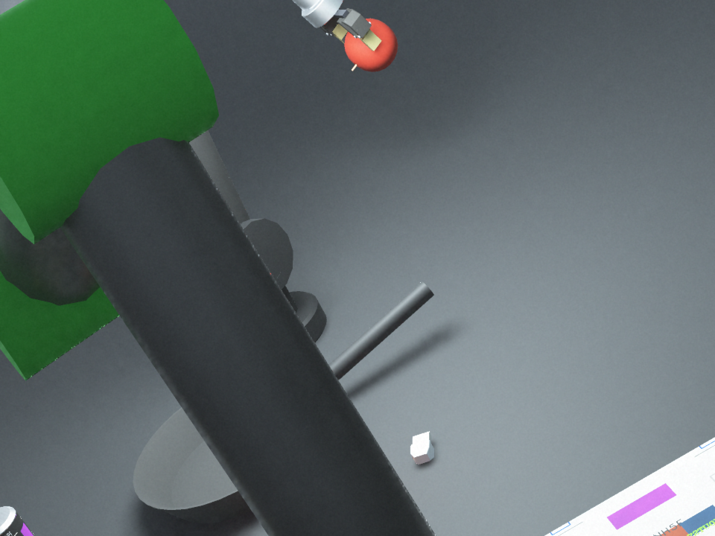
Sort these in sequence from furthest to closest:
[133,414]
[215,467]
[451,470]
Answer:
1. [133,414]
2. [215,467]
3. [451,470]

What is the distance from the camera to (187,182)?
0.595m

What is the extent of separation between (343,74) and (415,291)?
1.101m

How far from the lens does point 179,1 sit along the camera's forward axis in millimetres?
3706

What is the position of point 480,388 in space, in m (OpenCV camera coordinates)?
(0.133, 0.131, 1.365)

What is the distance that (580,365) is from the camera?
1319 millimetres

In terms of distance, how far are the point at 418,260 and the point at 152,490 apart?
47.6 cm

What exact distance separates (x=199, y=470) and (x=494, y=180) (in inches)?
23.90

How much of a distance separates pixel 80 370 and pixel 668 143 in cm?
90.1

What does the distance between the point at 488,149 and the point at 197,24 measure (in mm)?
1687

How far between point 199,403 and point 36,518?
101.6 cm

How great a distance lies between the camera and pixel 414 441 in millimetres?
1313

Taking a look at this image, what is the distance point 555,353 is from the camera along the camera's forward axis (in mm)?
1359

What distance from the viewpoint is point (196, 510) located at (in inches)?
52.79

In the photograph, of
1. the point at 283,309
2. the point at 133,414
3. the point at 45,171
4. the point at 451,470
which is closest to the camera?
the point at 45,171

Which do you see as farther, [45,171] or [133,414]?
[133,414]

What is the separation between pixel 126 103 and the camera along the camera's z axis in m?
0.567

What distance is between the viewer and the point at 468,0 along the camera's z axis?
251.3cm

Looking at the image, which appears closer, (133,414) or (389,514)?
(389,514)

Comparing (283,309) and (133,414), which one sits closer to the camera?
(283,309)

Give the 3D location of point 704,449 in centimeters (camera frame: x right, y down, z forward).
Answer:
(31.1, 16.3, 113.0)

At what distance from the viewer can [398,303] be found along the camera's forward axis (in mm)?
1456

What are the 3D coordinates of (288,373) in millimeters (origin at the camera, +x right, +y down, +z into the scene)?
(-34, 52, 618)
